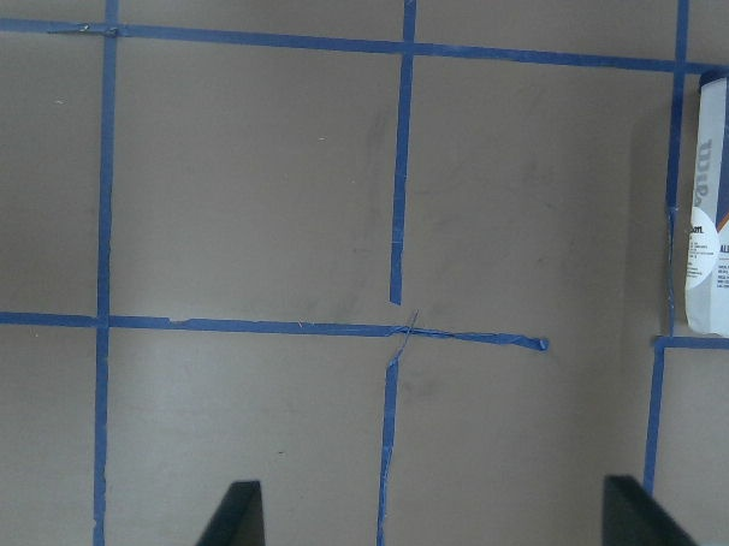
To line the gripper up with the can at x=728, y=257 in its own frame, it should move 25 centimetres to the right and 5 centimetres up.
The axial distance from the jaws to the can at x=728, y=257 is 28 centimetres.
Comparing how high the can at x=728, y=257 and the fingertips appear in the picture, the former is higher.
